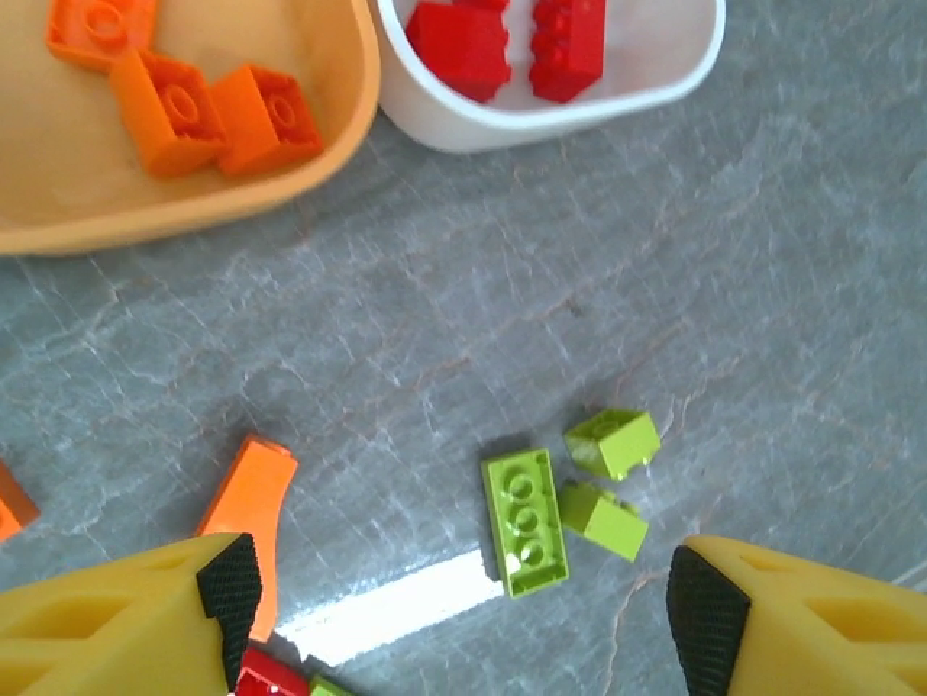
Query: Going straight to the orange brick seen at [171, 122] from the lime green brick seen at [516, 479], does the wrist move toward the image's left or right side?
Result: left
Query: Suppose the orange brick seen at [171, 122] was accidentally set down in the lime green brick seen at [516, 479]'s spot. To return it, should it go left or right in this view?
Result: left
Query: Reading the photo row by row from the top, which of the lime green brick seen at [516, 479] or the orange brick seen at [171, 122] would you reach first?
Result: the orange brick
